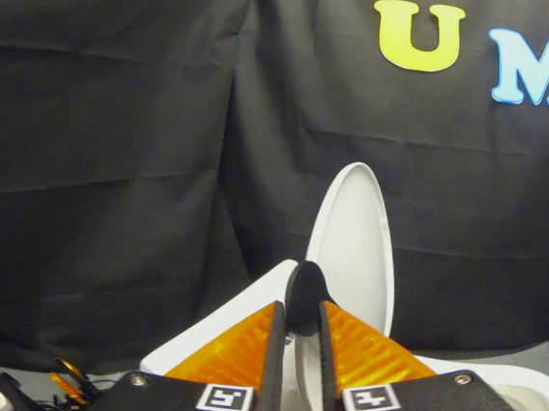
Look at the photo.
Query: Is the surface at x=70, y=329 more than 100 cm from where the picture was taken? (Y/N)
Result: N
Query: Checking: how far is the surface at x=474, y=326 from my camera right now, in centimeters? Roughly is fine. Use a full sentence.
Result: The image puts the surface at x=474, y=326 at a depth of 95 cm.
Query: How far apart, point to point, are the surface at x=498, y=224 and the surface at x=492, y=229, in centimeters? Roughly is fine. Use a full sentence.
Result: The surface at x=492, y=229 lies at a distance from the surface at x=498, y=224 of about 3 cm.
